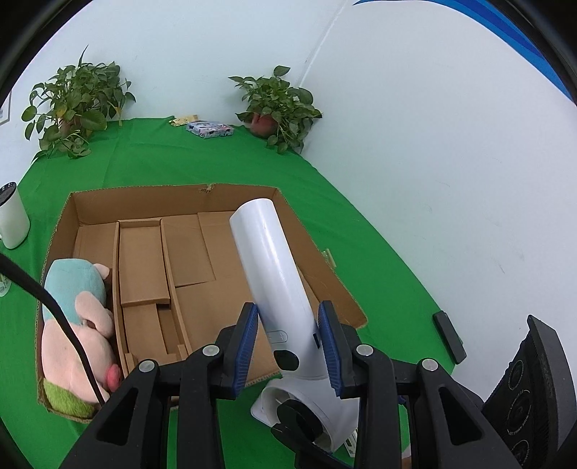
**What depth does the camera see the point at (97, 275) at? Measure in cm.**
19.4 cm.

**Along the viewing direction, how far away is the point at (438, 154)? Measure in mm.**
532 mm.

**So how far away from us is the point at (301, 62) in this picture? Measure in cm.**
85.2 cm.

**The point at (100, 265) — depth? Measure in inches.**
8.3 in.

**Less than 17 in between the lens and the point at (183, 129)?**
No.

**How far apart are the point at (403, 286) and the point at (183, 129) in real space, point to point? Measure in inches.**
39.5 in.

